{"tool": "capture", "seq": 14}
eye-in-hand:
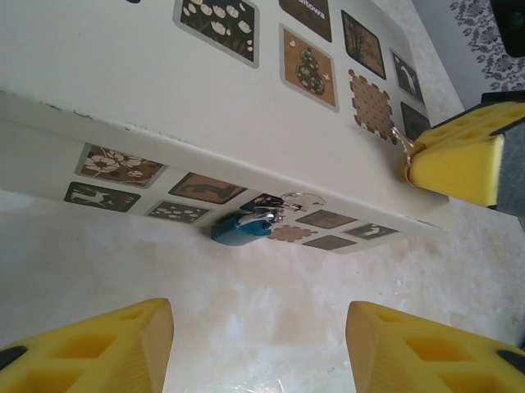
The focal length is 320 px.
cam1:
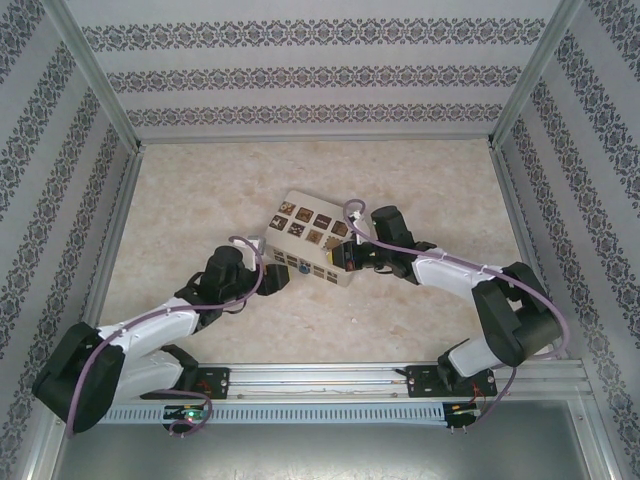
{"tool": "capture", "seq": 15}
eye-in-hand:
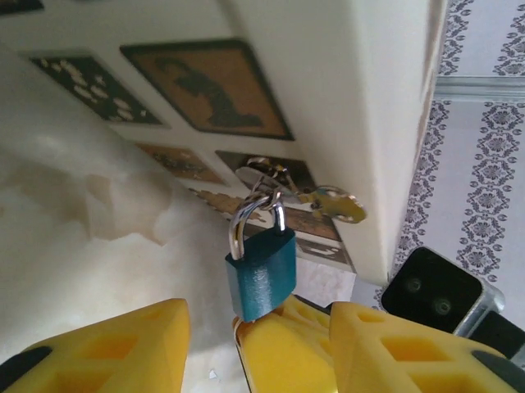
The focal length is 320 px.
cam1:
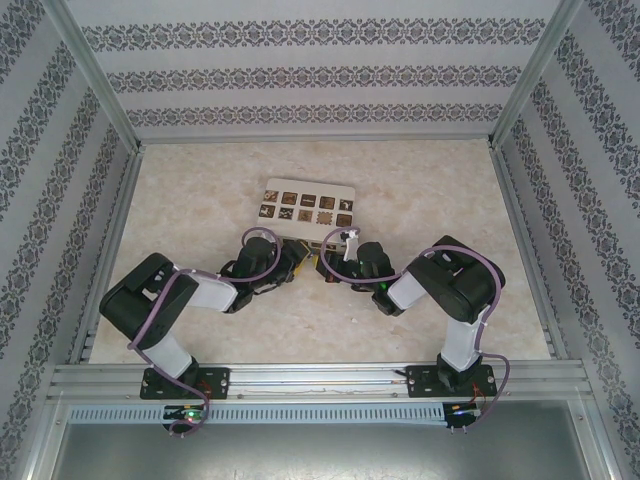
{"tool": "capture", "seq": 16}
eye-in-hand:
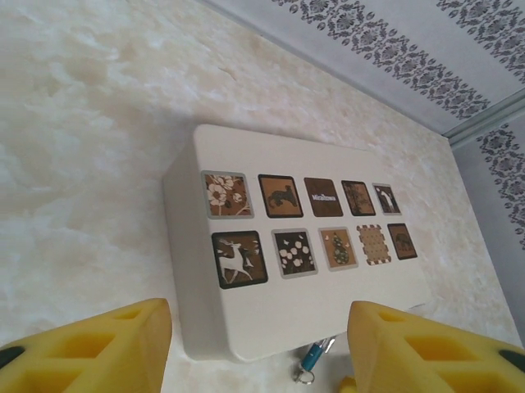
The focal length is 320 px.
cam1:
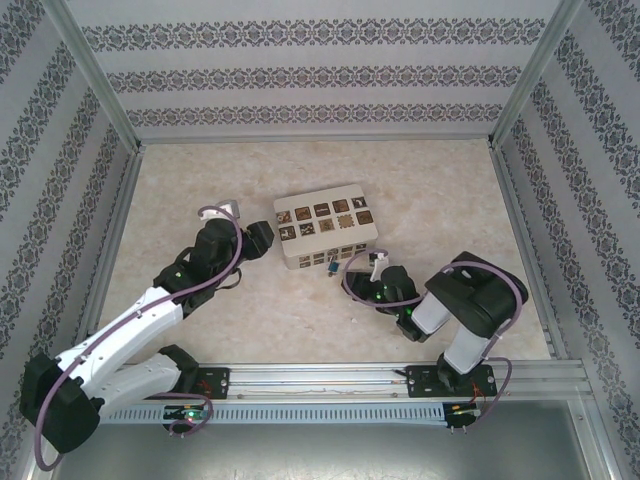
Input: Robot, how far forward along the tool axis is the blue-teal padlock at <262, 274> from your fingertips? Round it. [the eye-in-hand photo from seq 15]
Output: approx. 1 centimetre
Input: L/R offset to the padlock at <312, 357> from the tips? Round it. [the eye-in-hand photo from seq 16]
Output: 5 centimetres to the right
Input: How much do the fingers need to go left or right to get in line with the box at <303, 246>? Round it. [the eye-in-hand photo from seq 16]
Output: 4 centimetres to the right
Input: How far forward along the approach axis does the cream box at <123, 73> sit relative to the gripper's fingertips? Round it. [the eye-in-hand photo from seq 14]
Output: approx. 4 centimetres
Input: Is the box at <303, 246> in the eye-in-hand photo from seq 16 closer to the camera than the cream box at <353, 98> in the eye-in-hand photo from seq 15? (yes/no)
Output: no
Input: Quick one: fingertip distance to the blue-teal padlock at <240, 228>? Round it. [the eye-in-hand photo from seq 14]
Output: approx. 7 centimetres
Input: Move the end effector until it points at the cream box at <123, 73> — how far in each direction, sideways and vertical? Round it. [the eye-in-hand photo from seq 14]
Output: 4 centimetres to the left, 6 centimetres up
